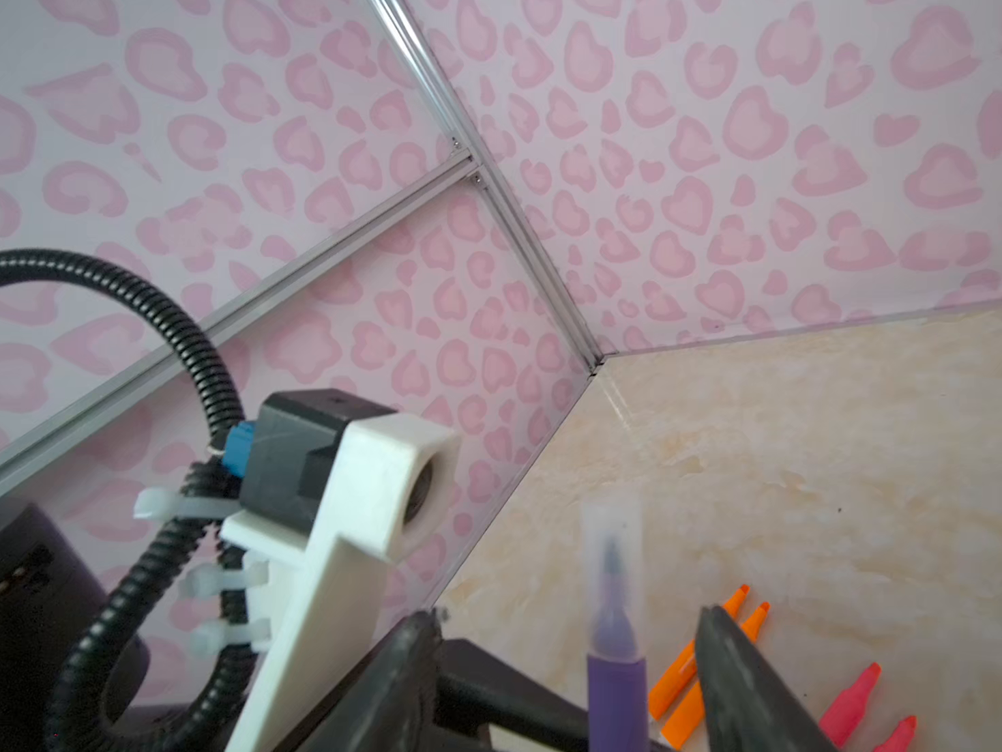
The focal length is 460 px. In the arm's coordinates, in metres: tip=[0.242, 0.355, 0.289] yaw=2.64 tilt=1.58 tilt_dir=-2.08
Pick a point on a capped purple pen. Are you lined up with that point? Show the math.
Capped purple pen: at (616, 713)
Going straight down, the gripper lands at: (628, 714)
Gap right in the picture ~ -0.004 m
Gap up in the picture ~ 0.001 m
Picture right, in the arm's axes = (cos(yaw), sin(yaw)) = (cos(2.64), sin(2.64)) = (-0.877, 0.481)
Picture up, in the arm's axes = (-sin(yaw), cos(yaw)) = (-0.481, -0.877)
Move = gap right * picture right + gap up * picture up = -0.004 * (-0.877, 0.481) + 0.001 * (-0.481, -0.877) = (0.003, -0.003) m
New position = tip + move = (0.242, 0.355) + (0.003, -0.003) = (0.245, 0.352) m
Distance to move = sqrt(0.003**2 + (-0.003)**2) = 0.004 m
Lined up (within 0.02 m)? 0.004 < 0.02, so yes
